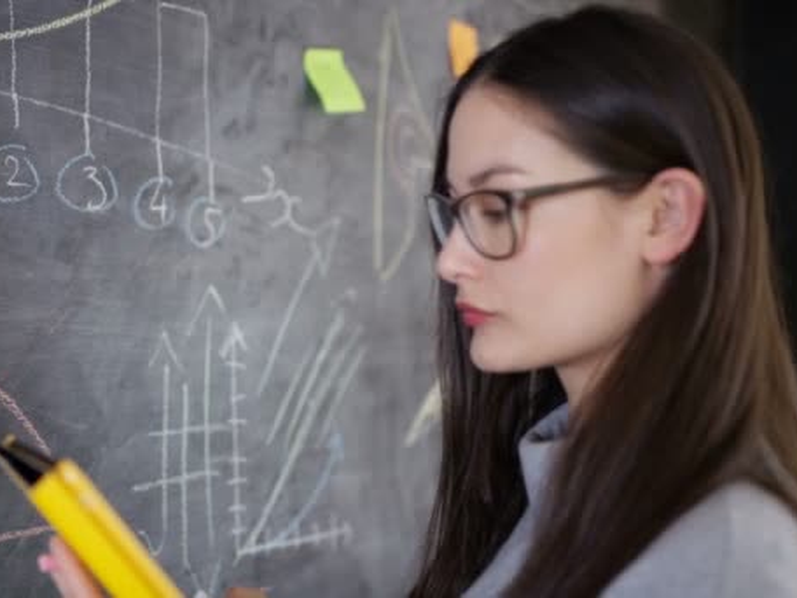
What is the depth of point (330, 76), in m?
1.334
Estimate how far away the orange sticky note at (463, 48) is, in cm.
155.4
